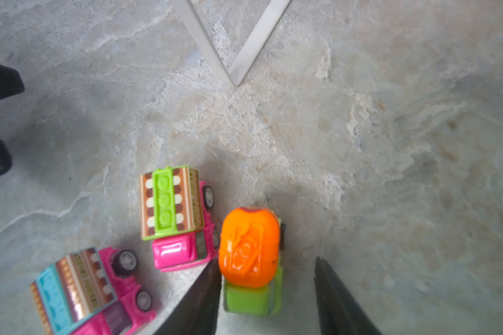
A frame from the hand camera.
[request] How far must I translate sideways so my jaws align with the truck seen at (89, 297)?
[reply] My estimate is 81 millimetres to the left.
